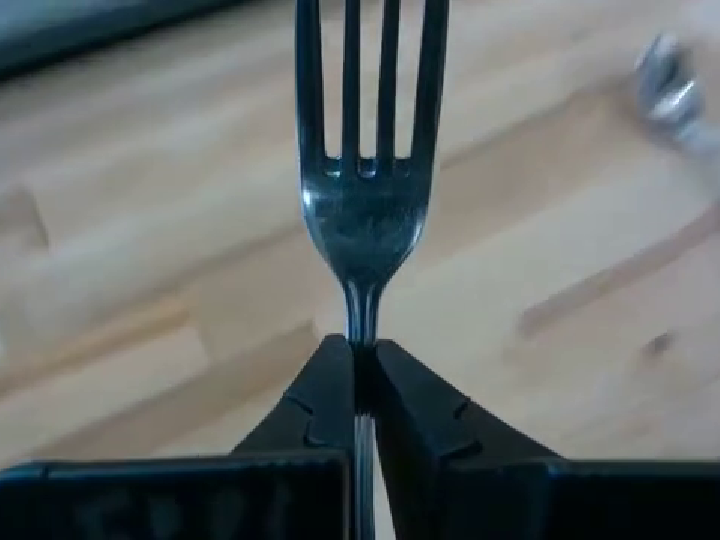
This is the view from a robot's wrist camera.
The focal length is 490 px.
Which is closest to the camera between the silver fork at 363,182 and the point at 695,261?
silver fork at 363,182

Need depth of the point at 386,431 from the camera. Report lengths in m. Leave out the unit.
0.087

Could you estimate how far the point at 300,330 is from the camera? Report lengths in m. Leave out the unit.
0.241

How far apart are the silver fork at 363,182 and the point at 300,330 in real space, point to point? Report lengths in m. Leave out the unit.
0.150

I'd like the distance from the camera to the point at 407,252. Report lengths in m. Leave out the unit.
0.104

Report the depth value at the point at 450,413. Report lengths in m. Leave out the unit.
0.072

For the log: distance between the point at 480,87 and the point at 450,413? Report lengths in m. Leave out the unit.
0.272

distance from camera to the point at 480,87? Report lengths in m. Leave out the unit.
0.302

